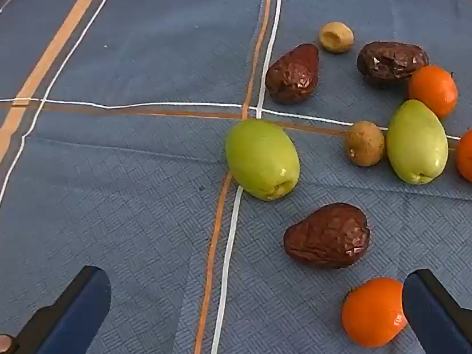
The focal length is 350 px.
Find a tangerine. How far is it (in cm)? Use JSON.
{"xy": [372, 309], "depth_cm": 14.3}
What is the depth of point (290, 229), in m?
0.179
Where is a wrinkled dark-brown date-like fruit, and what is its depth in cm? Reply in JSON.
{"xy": [331, 239], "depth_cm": 16.4}
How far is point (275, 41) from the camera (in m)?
0.262
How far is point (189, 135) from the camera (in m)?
0.231
